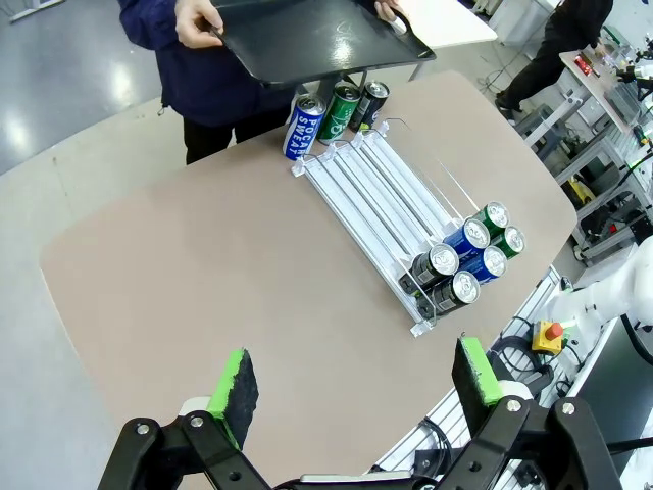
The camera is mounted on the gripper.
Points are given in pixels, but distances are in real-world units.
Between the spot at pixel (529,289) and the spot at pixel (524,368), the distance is 24.4 cm.
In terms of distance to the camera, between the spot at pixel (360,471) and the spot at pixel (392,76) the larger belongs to the spot at pixel (392,76).
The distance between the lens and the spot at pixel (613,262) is 182.6 cm.
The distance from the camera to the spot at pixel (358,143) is 73.8 cm.
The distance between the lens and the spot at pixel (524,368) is 83.0 cm.
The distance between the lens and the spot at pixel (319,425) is 51.6 cm.
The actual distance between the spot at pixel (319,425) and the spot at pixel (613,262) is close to 225.2 cm.
